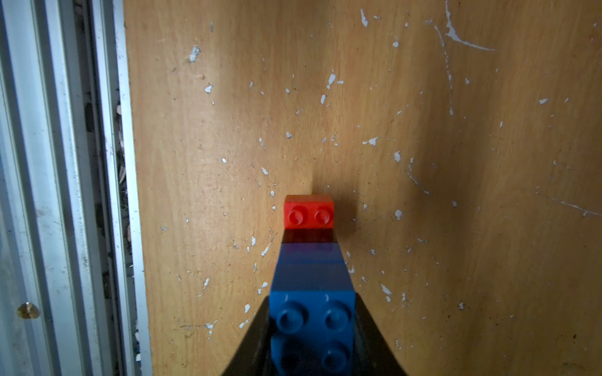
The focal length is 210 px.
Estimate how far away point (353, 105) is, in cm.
17.5
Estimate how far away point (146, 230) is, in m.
0.189
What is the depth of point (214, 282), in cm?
20.1
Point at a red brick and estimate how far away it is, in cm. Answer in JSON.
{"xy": [309, 211], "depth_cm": 12.1}
